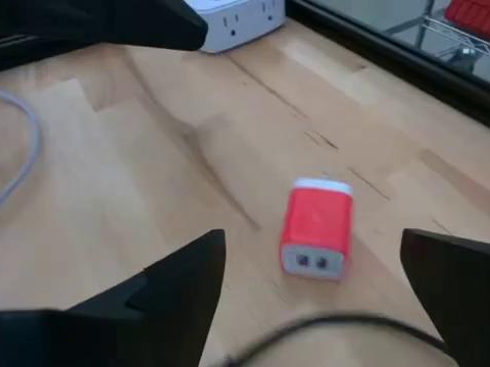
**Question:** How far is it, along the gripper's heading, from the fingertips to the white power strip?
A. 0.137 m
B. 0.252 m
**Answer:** B

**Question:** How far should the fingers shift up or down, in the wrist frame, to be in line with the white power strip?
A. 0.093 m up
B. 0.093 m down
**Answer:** A

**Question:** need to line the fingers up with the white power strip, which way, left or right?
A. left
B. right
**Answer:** A

